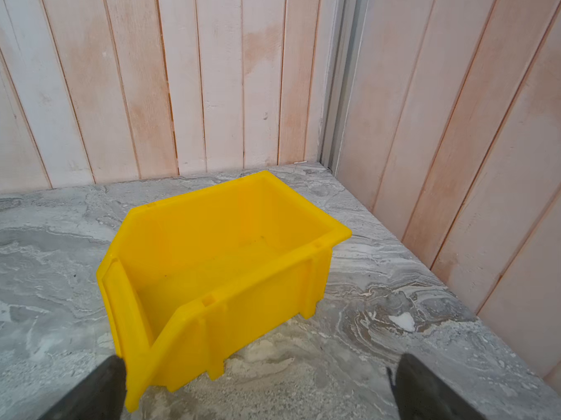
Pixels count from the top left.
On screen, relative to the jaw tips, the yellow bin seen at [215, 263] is higher.
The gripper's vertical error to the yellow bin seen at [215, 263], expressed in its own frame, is 9.3 centimetres down.
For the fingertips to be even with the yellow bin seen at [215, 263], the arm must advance 18.0 centimetres.
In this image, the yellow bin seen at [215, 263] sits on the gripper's left.
